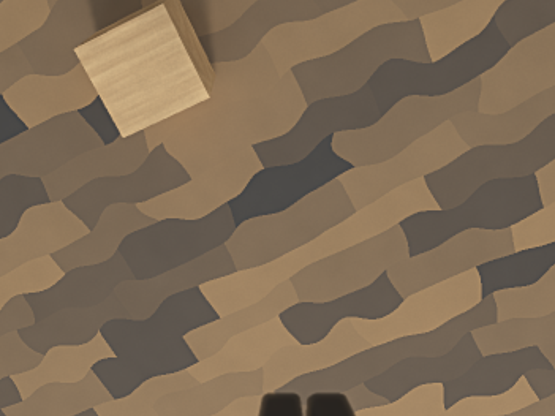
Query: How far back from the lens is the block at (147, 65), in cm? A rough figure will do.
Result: about 27 centimeters
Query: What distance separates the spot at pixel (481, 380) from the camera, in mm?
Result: about 376 millimeters
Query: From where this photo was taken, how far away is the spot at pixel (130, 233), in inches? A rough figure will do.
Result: about 13 inches
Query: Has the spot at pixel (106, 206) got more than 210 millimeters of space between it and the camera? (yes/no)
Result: yes
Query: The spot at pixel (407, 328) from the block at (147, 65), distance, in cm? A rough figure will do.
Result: about 19 centimeters
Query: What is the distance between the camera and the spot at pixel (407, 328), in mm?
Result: about 363 millimeters
